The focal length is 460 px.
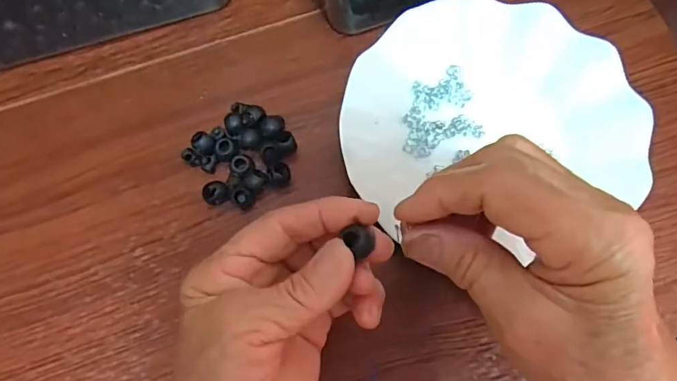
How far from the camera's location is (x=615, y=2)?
1.115 ft

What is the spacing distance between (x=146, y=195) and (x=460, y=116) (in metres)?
0.214

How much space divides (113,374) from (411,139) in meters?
0.233

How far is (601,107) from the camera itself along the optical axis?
295 mm

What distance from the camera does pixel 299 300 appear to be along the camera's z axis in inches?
7.47

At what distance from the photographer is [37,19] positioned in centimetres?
30.9

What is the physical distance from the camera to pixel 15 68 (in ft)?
1.134

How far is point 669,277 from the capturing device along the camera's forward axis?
28.2 centimetres

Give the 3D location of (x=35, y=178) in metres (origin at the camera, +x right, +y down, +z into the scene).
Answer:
(-0.204, -0.008, 0.312)

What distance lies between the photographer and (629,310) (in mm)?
144

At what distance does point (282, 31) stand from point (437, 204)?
0.721 ft

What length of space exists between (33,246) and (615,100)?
382 mm

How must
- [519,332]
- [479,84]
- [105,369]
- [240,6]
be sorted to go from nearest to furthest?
[519,332], [105,369], [479,84], [240,6]

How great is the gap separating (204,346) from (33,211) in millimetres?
198

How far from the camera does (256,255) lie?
8.03 inches

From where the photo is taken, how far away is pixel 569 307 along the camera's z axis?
15.3 cm

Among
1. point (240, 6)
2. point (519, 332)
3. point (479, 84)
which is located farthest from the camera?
point (240, 6)

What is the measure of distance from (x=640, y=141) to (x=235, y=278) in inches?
9.98

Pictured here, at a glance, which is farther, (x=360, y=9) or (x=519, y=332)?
(x=360, y=9)

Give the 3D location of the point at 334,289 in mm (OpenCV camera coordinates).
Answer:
(-2, 42, 194)

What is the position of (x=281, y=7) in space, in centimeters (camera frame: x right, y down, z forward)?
(-4.2, -13.8, 34.9)
